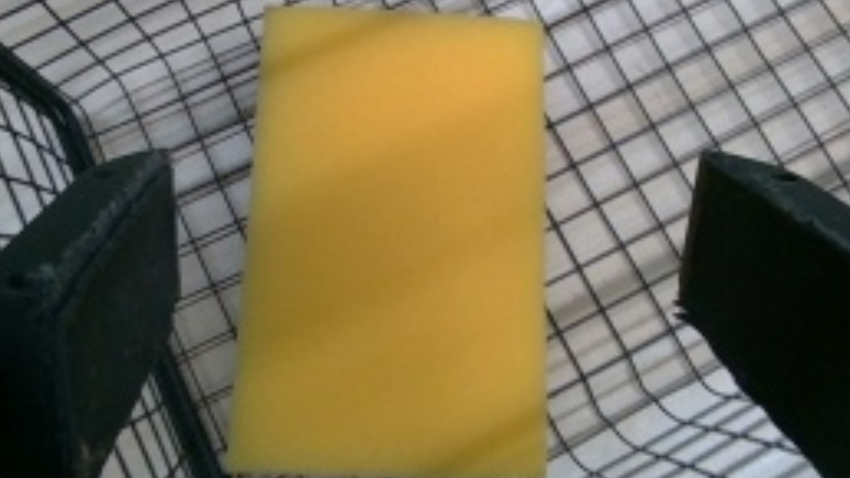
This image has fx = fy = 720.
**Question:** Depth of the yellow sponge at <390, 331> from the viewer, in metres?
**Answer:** About 0.16 metres.

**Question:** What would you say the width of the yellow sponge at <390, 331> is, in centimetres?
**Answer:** About 7 centimetres.

